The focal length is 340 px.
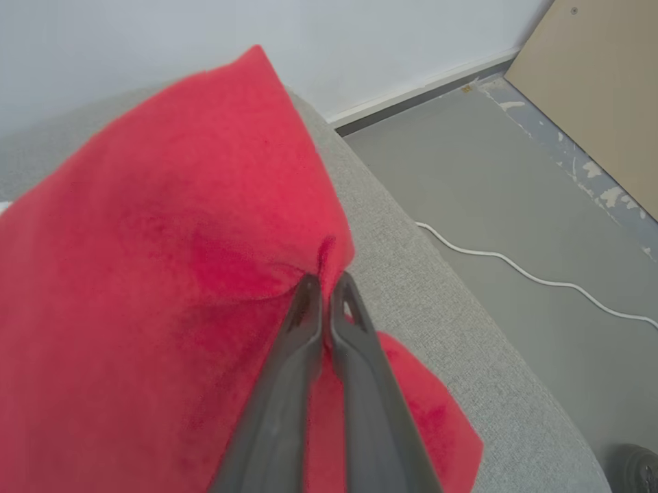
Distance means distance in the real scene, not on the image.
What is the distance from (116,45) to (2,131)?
0.477 feet

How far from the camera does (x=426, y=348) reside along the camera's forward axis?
0.21 meters

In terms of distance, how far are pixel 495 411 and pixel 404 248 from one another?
0.12 metres

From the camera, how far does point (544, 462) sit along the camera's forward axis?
18.7 centimetres

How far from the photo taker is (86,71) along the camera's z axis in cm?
35.3

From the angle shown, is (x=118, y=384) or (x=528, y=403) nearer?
(x=118, y=384)

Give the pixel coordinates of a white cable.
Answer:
(550, 281)

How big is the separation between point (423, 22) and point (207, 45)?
0.35 meters

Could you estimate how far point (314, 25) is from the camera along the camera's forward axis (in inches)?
18.04

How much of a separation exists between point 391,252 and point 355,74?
417 millimetres

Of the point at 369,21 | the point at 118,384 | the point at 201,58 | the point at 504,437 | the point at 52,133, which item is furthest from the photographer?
the point at 369,21

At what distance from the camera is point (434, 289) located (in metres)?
0.24

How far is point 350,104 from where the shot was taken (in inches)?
23.83

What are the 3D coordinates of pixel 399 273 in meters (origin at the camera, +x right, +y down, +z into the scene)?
(0.051, 0.019, 0.242)

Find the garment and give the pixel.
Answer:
(139, 287)

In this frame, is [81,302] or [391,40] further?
[391,40]

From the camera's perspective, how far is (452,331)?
22.3 centimetres

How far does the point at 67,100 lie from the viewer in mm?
362

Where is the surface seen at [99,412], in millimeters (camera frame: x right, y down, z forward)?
(-93, 67, 132)

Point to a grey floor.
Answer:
(550, 205)
